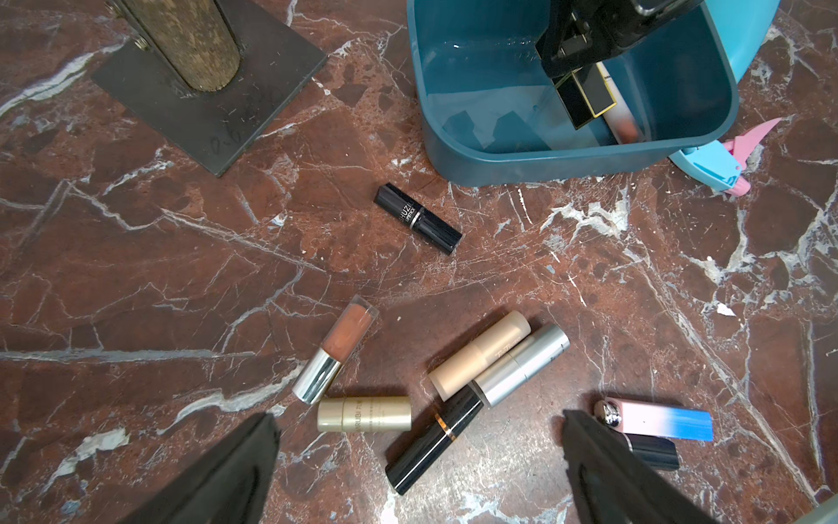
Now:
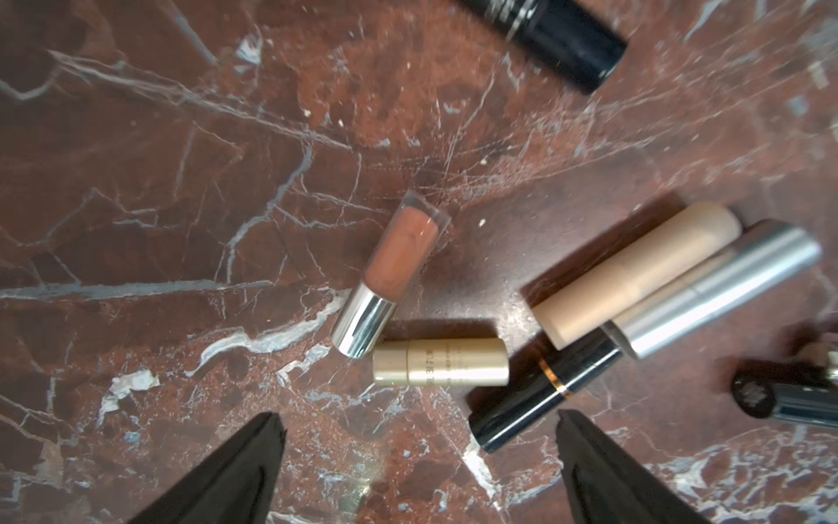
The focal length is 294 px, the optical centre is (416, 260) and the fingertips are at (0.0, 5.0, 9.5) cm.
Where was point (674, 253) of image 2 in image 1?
[502, 338]
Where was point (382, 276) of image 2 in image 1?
[334, 344]
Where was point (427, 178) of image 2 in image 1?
[368, 291]
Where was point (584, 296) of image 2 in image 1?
[456, 363]
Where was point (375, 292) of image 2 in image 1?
[329, 354]
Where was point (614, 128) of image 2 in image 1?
[466, 272]
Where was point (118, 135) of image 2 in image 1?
[182, 253]
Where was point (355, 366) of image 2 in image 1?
[302, 424]
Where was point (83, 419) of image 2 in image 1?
[29, 485]
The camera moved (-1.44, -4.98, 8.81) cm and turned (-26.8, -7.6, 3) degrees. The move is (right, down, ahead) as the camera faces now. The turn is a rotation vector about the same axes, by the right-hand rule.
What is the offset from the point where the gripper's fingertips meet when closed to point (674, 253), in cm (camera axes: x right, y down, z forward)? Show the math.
Same point in image 1: (502, 338)
Lens distortion: small
Without the rotation = (502, 338) rotated by (26.8, 7.6, -3) degrees = (546, 192)
Shift in x = 546 - 674 = -128 px
Pixels from centre = 546 - 416 = 130 px
Depth = (focal length * move right - pixels from centre * move ahead) / shift = (294 * (-1.44) - 130 * 8.81) / (-128) = (-423.36 - 1145.3) / (-128) = -1568.66 / (-128) = 12.3 cm
Right of the camera = (x - centre x) * depth / focal length = (674 - 416) * 12.3 / 294 = 10.8 cm
Down from the camera = (y - centre y) * depth / focal length = (253 - 260) * 12.3 / 294 = -0.3 cm
From the fingertips = (right, down, depth) - fingertips = (10.8, -0.3, 12.3) - (0.0, 5.0, 9.5) = (10.8, -5.3, 2.8) cm
Is that point where the fingertips would close? no
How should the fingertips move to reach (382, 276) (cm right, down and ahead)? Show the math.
Same point in image 1: (334, 344)
Lens distortion: small, but non-square pixels can throw off triangulation
Depth ≈ 12.6 cm
Right of the camera = (x - centre x) * depth / focal length = (382 - 416) * 12.6 / 294 = -1.5 cm
Down from the camera = (y - centre y) * depth / focal length = (276 - 260) * 12.6 / 294 = 0.7 cm
From the fingertips = (right, down, depth) - fingertips = (-1.5, 0.7, 12.6) - (0.0, 5.0, 9.5) = (-1.5, -4.3, 3.1) cm
Is that point where the fingertips would close? no
